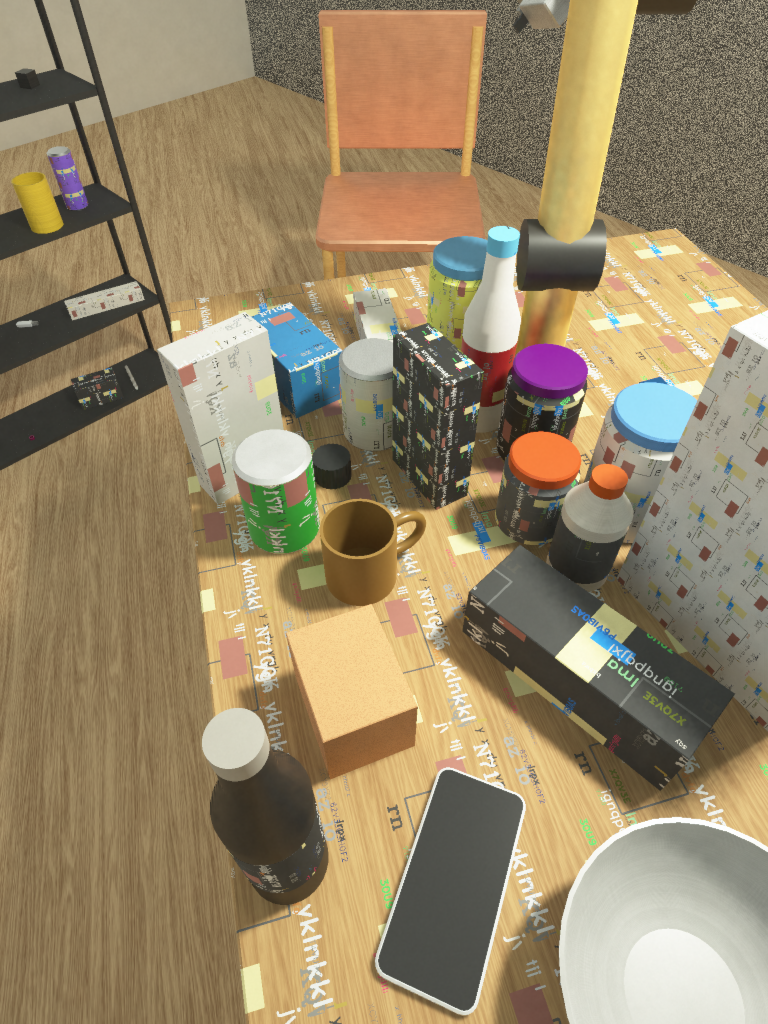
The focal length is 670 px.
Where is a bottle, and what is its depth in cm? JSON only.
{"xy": [592, 528], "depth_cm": 58.0}
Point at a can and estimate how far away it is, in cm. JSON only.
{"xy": [367, 393], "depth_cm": 70.7}
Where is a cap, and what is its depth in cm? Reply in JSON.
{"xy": [332, 466], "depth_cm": 72.0}
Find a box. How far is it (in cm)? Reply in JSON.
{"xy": [301, 360], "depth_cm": 77.5}
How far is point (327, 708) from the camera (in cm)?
49.1
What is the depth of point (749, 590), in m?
0.51
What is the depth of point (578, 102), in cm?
59.3
